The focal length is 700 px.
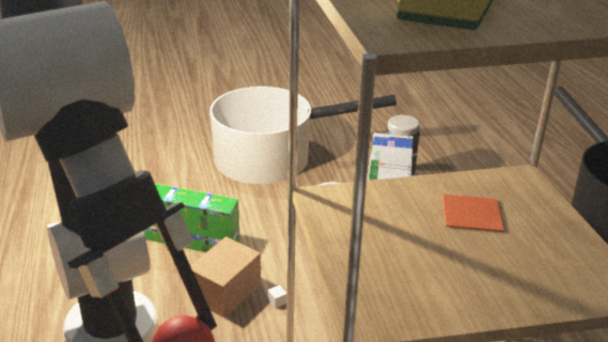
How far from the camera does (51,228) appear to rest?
2.924ft

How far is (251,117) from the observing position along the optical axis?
1500mm

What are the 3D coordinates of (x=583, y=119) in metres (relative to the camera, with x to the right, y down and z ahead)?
(0.520, -0.098, 1.355)

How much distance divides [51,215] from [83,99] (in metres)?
0.765

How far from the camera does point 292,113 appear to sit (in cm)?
77.9

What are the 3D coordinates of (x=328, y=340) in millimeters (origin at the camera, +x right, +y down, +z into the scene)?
(34, 246, 1034)

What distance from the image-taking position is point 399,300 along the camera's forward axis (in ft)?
2.241

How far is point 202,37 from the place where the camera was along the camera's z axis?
78.35 inches

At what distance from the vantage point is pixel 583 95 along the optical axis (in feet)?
5.625

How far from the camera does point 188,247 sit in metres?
1.193

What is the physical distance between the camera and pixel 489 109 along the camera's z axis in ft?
5.404

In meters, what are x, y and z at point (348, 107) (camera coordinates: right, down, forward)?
(0.087, -0.125, 1.380)

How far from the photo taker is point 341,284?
699mm

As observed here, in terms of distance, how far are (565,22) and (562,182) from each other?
0.927 metres
